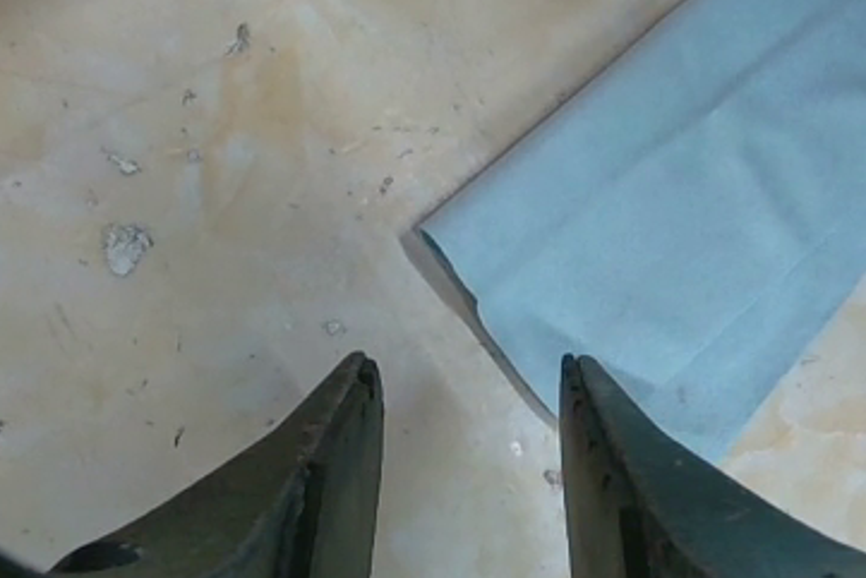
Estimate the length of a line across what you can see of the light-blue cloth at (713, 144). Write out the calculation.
Actual span ≈ 7.2 cm
Endpoints: (632, 49), (845, 299)
Span in the image = √((845 − 632)² + (299 − 49)²) = 328 px
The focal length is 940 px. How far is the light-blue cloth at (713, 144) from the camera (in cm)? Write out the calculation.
Distance from the camera = focal length × actual span / span in the image = 940 × 7.2 / 328 = 20.6 cm
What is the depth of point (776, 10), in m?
0.206
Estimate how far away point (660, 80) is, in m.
0.196
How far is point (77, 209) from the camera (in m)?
0.161
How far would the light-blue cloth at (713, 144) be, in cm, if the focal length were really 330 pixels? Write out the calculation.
Distance from the camera = focal length × actual span / span in the image = 330 × 7.2 / 328 = 7.2 cm
